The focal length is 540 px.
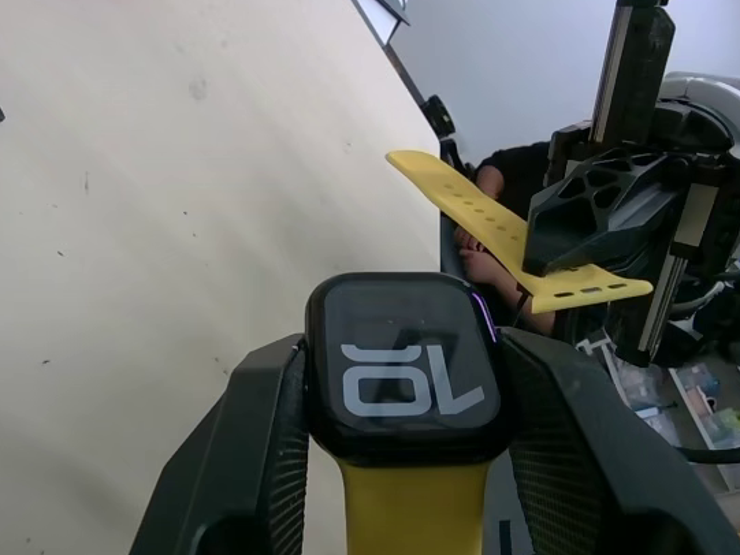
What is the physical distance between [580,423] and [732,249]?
12.5 centimetres

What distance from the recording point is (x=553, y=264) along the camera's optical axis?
0.407 feet

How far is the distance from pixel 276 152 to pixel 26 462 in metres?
0.189

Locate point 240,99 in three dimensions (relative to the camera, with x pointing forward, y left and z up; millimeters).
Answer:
(260, 63, 85)

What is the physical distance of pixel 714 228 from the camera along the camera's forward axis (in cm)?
15.7

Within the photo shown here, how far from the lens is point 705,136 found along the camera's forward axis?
15.9 centimetres

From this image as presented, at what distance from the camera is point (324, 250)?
0.261 metres

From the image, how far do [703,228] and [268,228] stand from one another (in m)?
0.157

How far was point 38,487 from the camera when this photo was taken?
106 mm

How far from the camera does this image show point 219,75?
0.252 m

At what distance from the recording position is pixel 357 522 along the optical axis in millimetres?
83

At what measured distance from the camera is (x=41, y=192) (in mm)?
140

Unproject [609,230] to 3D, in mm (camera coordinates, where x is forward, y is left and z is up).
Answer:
(131, -57, 11)

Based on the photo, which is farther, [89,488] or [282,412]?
[89,488]

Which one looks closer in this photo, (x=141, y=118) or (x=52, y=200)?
(x=52, y=200)

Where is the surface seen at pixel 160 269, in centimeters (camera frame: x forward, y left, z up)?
(16.4, 6.5, 0.2)

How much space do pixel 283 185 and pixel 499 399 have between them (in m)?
0.191

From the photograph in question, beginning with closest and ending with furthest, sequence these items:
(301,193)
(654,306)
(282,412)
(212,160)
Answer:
(282,412), (654,306), (212,160), (301,193)

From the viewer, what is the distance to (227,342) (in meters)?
0.175

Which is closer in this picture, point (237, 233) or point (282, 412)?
point (282, 412)

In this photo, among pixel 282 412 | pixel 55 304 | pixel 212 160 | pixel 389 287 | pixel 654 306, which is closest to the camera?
pixel 282 412

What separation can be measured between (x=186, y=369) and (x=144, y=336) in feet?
0.052

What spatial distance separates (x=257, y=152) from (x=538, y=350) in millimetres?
194
